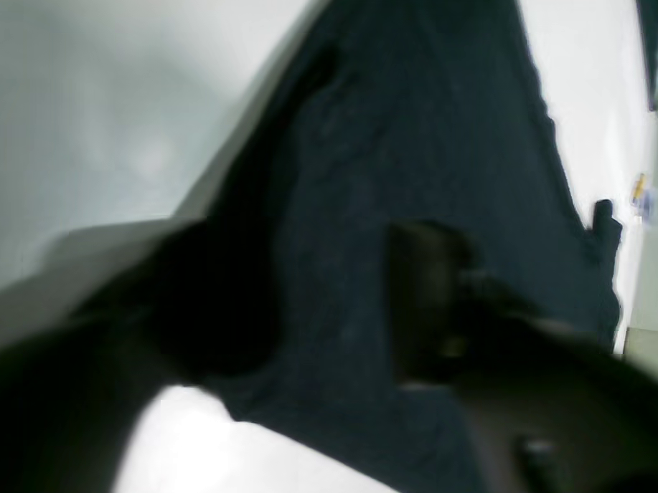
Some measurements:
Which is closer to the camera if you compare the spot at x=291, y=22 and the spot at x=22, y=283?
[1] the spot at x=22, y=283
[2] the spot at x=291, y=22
1
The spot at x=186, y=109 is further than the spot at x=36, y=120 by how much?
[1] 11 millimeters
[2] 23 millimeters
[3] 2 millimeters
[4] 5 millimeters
2
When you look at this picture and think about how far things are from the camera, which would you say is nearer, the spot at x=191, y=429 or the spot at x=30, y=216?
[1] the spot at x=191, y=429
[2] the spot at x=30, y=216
2
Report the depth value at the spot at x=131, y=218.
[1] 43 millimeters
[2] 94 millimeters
2
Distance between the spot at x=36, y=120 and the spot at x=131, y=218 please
28 millimeters
